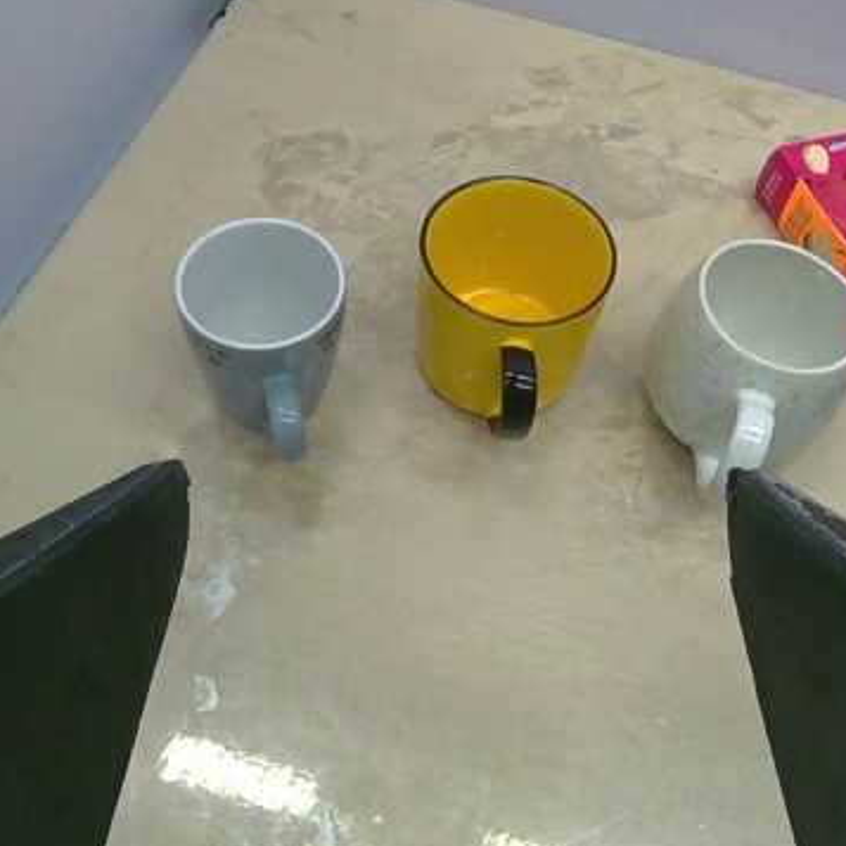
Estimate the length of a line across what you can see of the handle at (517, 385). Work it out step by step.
Real span ~ 3.8 cm
Opposite edges: (509, 436), (524, 347)
Span in pixels = sqrt((524 - 509)**2 + (436 - 347)**2) = 90 px
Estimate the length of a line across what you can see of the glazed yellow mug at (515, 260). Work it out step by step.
Real span ~ 11.3 cm
Opposite edges: (454, 403), (548, 183)
Span in pixels = sqrt((548 - 454)**2 + (403 - 183)**2) = 239 px
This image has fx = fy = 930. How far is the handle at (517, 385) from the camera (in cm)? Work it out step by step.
Depth = focal length * real span / span in pixels = 930 * 3.8 / 90 = 39.3 cm
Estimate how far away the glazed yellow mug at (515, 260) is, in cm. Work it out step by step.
Depth = focal length * real span / span in pixels = 930 * 11.3 / 239 = 44.0 cm
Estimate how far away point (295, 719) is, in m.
0.366
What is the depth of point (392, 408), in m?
0.454
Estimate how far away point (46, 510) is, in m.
0.401
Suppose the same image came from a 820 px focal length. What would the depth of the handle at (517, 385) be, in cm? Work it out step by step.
Depth = focal length * real span / span in pixels = 820 * 3.8 / 90 = 34.6 cm
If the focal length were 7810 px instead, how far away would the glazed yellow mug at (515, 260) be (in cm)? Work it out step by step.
Depth = focal length * real span / span in pixels = 7810 * 11.3 / 239 = 369.3 cm
